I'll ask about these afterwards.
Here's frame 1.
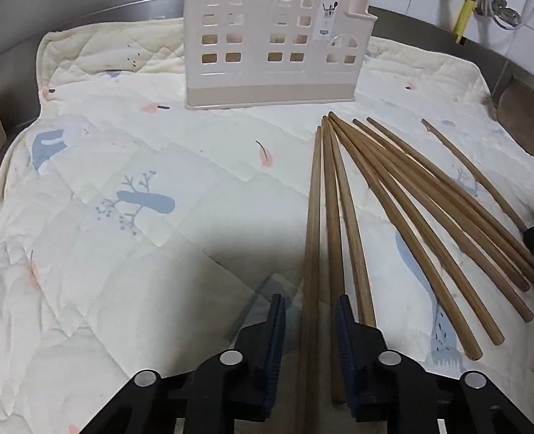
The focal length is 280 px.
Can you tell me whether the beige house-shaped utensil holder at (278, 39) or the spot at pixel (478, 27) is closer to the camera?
The beige house-shaped utensil holder at (278, 39).
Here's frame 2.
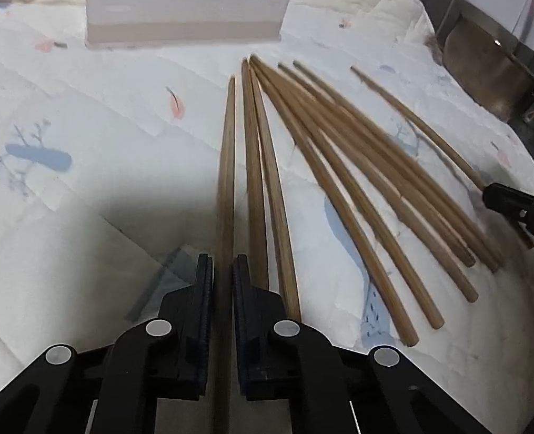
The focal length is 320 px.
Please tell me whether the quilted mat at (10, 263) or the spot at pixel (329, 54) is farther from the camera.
The spot at pixel (329, 54).
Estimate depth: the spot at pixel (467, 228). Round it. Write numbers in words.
Twenty centimetres.
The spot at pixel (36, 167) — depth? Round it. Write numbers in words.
Fourteen centimetres.
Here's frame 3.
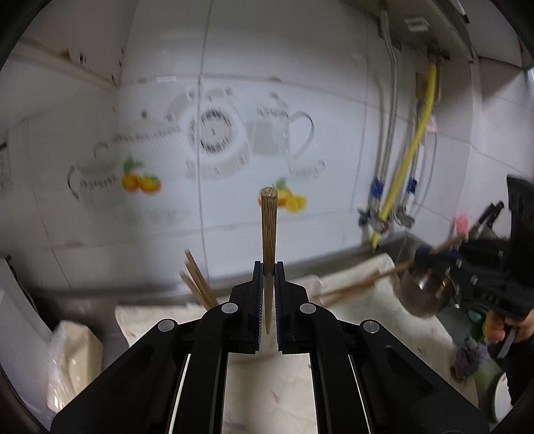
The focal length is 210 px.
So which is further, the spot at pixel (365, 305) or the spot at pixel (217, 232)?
The spot at pixel (365, 305).
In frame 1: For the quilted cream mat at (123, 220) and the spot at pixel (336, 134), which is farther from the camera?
The spot at pixel (336, 134).
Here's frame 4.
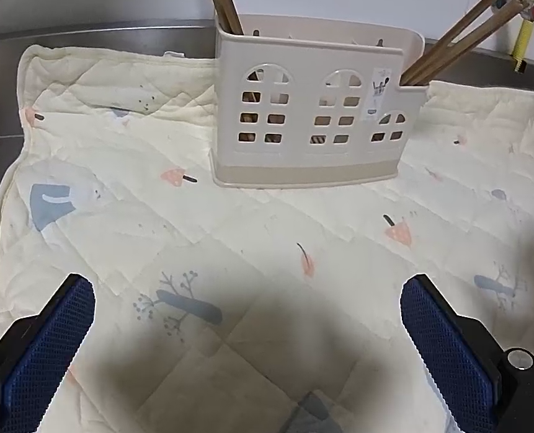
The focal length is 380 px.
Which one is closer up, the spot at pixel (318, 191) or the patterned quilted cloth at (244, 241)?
The patterned quilted cloth at (244, 241).
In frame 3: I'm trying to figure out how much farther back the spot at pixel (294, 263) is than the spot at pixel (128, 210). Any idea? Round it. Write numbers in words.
Eighteen centimetres.
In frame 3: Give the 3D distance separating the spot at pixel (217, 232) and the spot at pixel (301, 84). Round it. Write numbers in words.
Twenty-nine centimetres.
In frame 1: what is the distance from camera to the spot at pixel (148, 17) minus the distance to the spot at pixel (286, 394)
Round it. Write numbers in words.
Fifteen centimetres.
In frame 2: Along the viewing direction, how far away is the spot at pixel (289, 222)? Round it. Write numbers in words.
Seventeen centimetres.
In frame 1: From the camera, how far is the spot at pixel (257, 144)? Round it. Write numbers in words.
Twenty-three centimetres.
